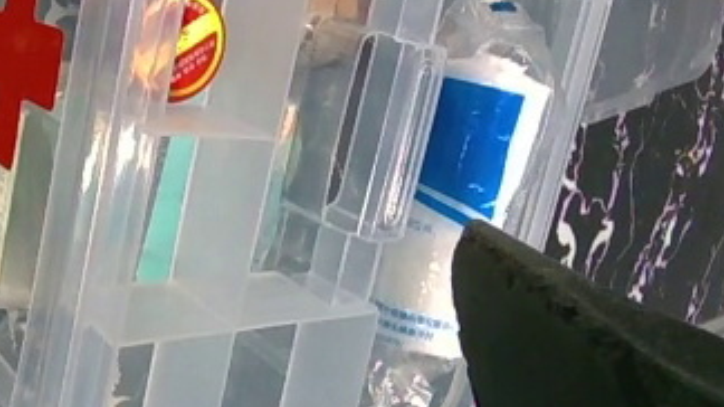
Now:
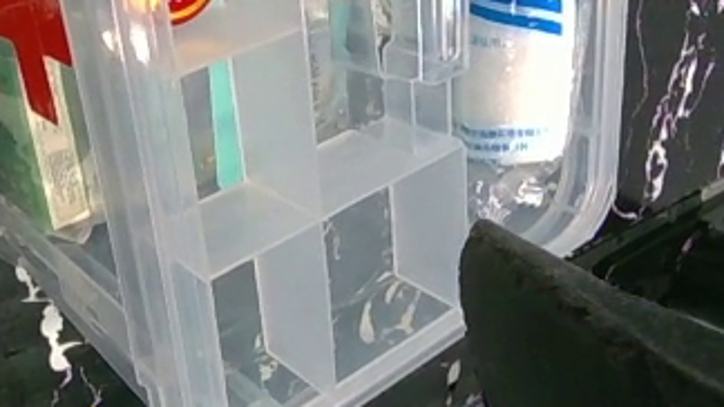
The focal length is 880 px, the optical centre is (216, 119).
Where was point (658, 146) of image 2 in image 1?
[636, 291]
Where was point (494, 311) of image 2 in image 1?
on the gripper
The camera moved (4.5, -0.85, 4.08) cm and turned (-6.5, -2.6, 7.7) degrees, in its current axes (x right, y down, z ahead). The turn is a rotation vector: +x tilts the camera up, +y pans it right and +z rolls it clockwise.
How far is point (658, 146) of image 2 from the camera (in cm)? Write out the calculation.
In image 1: (636, 291)
Lens distortion: small
Corrected for the turn = (636, 291) rotated by (6.5, 2.6, -7.7) degrees = (694, 131)
Shift in x = 694 - 658 = 36 px
Pixels from centre = 694 - 216 = 478 px
Depth = (focal length * move right - pixels from centre * move ahead) / shift = (880 * 4.5 - 478 * 4.08) / 36 = (3960 - 1950.24) / 36 = 2009.76 / 36 = 55.8 cm
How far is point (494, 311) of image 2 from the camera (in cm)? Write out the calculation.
In image 1: it moves with the camera, so can't triangulate
Depth ~ 12.9 cm
